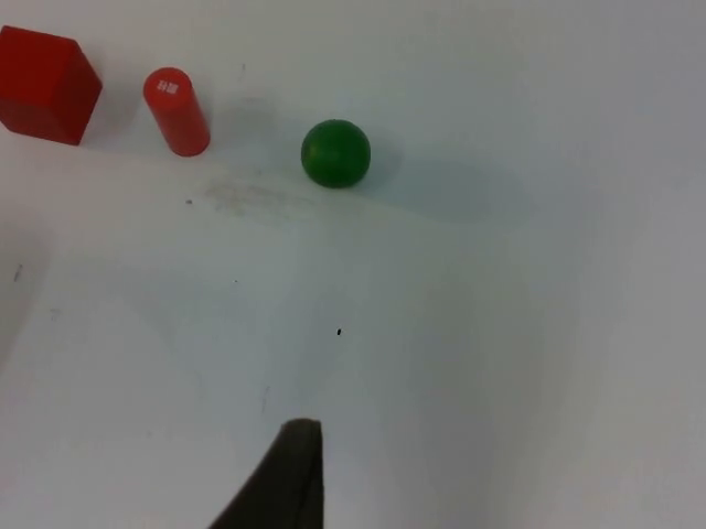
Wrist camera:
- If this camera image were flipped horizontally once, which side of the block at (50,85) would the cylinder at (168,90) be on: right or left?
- left
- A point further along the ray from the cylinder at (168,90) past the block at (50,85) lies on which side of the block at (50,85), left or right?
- left
